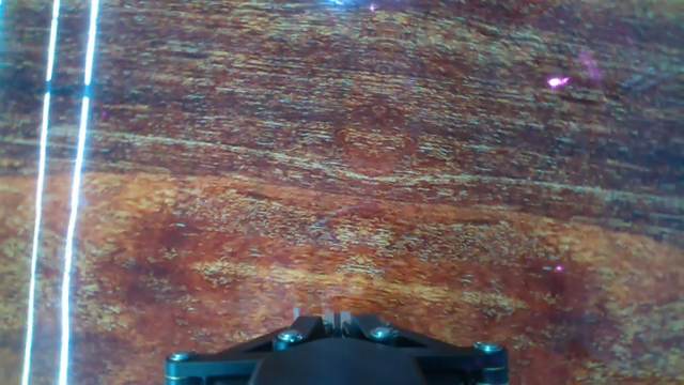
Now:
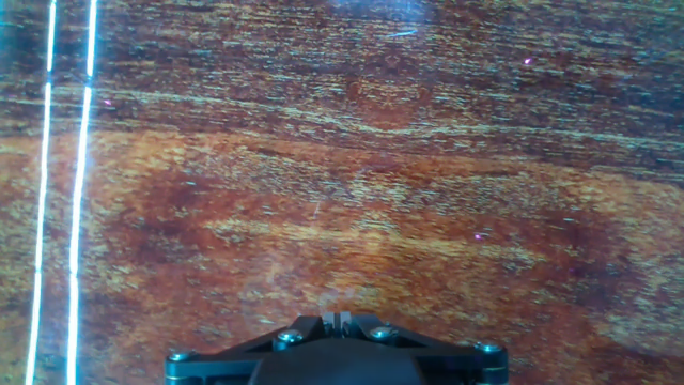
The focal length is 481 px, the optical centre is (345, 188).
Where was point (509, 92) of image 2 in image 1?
[490, 144]
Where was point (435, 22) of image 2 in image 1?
[421, 76]
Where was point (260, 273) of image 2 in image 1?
[247, 314]
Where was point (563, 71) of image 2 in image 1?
[544, 124]
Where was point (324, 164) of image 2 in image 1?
[311, 208]
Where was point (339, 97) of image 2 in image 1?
[327, 144]
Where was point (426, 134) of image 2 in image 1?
[411, 182]
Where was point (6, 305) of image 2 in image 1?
[1, 342]
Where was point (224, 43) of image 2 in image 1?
[217, 89]
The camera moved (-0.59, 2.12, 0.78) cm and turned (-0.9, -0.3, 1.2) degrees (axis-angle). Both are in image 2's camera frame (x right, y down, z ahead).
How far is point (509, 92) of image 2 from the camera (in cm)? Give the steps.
In image 1: (490, 144)
Lens distortion: small
Without the rotation = (490, 144) rotated by (0.9, 0.3, -1.2) degrees = (492, 133)
Disparity in y = 133 - 92 = 41 px
Pixels from centre = 133 - 188 = -55 px
Depth = (focal length * move down - pixels from centre * move ahead) / disparity = (481 * 2.12 - (-55) * 0.78) / 41 = (1019.72 - (-42.9)) / 41 = 1062.62 / 41 = 25.9 cm
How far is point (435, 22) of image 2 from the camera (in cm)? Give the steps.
In image 1: (421, 76)
Lens distortion: small
Without the rotation = (421, 76) rotated by (0.9, 0.3, -1.2) degrees = (421, 66)
Disparity in y = 66 - 22 = 44 px
Pixels from centre = 66 - 188 = -122 px
Depth = (focal length * move down - pixels from centre * move ahead) / disparity = (481 * 2.12 - (-122) * 0.78) / 44 = (1019.72 - (-95.16)) / 44 = 1114.88 / 44 = 25.3 cm
